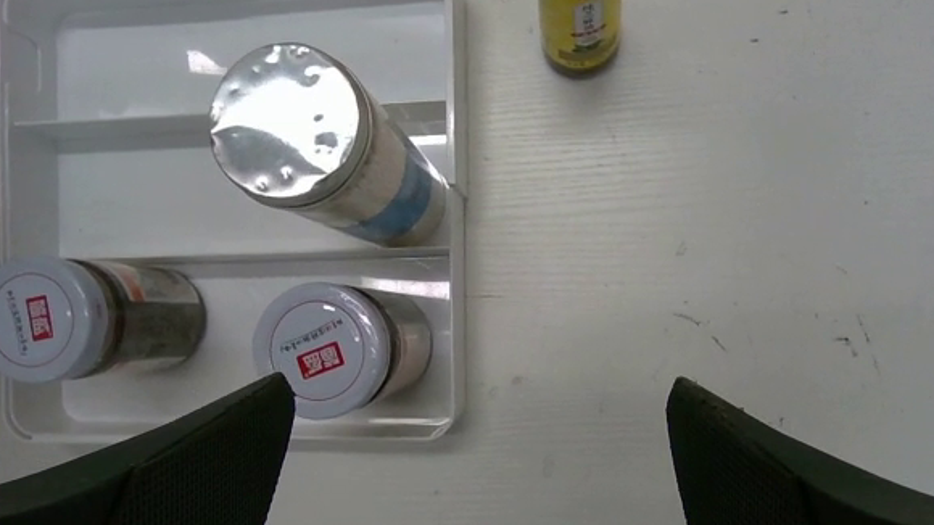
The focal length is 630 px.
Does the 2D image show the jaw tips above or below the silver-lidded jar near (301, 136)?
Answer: Below
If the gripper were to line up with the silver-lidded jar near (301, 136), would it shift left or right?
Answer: Left
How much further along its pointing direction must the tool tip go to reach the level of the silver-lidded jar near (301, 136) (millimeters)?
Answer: Roughly 110 mm
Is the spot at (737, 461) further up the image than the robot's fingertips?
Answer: No
